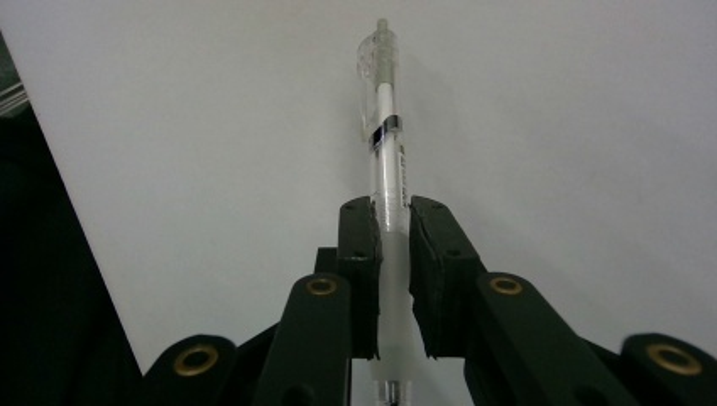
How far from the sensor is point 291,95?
0.18m

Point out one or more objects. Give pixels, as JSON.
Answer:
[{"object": "clear pen", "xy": [384, 127]}]

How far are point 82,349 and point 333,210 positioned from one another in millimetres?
143

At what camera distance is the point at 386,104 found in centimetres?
11.2

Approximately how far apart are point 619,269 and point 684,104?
0.286 ft

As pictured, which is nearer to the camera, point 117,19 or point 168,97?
point 168,97

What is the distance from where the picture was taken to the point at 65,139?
184 mm

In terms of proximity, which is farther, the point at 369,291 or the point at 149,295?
the point at 149,295

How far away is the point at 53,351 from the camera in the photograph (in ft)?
0.58

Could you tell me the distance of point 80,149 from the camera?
18.0 cm

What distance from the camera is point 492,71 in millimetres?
177

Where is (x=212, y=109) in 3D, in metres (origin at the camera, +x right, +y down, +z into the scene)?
(-0.072, -0.047, 0.183)

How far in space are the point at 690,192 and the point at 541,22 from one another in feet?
0.35

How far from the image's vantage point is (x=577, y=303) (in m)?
0.13

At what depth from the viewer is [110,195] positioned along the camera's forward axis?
0.547ft

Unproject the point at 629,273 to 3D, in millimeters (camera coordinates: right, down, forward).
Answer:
(99, 25, 132)

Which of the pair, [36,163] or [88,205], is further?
[36,163]

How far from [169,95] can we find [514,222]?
0.18 metres
